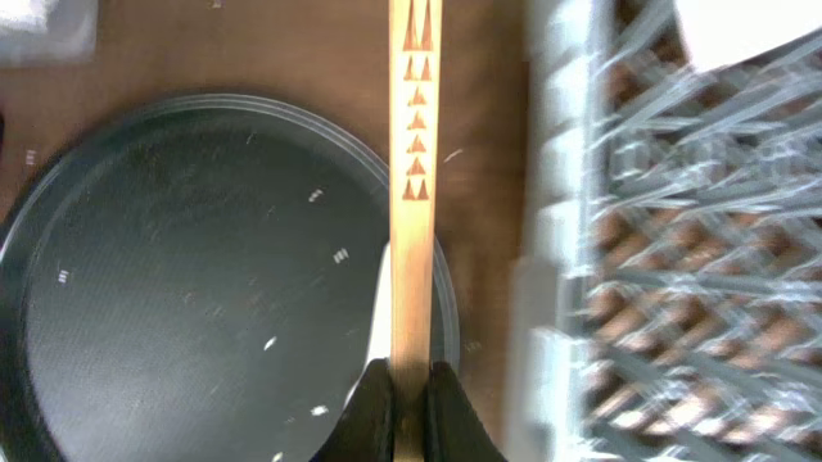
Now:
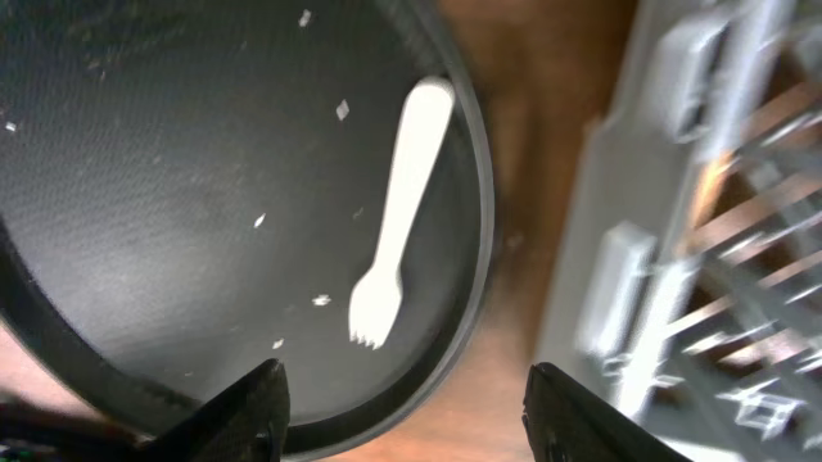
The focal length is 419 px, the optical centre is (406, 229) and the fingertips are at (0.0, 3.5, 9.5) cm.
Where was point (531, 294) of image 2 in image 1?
[491, 389]
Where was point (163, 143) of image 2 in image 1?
[194, 284]
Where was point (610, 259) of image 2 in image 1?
[536, 348]
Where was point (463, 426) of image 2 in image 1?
out of view
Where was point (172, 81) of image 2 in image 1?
[210, 237]
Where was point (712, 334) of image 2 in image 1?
[629, 412]
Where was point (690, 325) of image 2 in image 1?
[612, 406]
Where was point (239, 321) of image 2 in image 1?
[242, 436]
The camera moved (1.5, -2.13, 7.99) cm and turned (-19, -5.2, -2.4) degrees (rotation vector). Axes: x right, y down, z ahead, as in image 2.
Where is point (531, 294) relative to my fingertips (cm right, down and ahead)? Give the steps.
In image 1: (491, 389)
Lens distortion: small
With the camera's turn undone = (491, 389) rotated by (19, 5.2, 2.4) degrees = (521, 249)
Shift in y = 249 − 294 = -45 px
Pixels from centre = 249 − 229 = 20 px
Depth = (focal length × move down − pixels from centre × move ahead) ÷ shift = (419 × (-2.13) − 20 × 7.99) ÷ (-45) = (-892.47 − 159.8) ÷ (-45) = -1052.27 ÷ (-45) = 23.4 cm
Right of the camera = (x − centre x) × depth ÷ focal length = (531 − 406) × 23.4 ÷ 419 = 7.0 cm
Down from the camera = (y − centre y) × depth ÷ focal length = (294 − 229) × 23.4 ÷ 419 = 3.6 cm
Offset = (right, down, depth) − fingertips = (7.0, 3.6, 23.4) − (0.0, 3.5, 9.5) = (7.0, 0.1, 13.9) cm
Between the fingers? no
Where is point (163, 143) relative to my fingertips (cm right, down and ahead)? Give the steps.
In image 1: (194, 284)
Lens distortion: small
With the camera's turn undone = (194, 284) rotated by (19, 5.2, 2.4) degrees = (238, 136)
Shift in x = 238 − 163 = 75 px
Pixels from centre = 238 − 406 = -168 px
Depth = (focal length × move right − pixels from centre × move ahead) ÷ shift = (419 × 1.5 − (-168) × 7.99) ÷ 75 = (628.5 − (-1342.32)) ÷ 75 = 1970.82 ÷ 75 = 26.3 cm
Right of the camera ≈ -15.4 cm
Down from the camera ≈ -5.5 cm
Offset = (right, down, depth) − fingertips = (-15.4, -5.5, 26.3) − (0.0, 3.5, 9.5) = (-15.4, -9.0, 16.8) cm
Between the fingers? no
